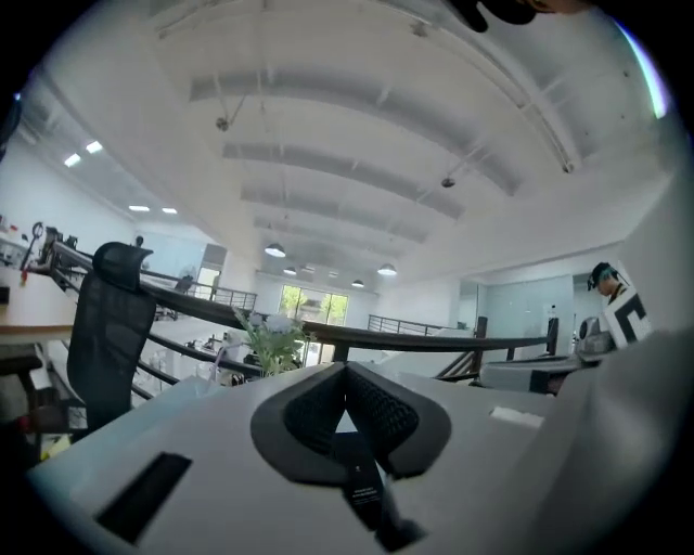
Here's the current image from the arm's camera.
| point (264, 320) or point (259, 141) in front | point (264, 320) |
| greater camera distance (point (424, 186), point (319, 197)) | point (319, 197) |
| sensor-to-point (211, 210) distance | 10.3 ft |
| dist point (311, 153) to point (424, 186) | 7.6 ft |
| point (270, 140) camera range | 7.8 ft |
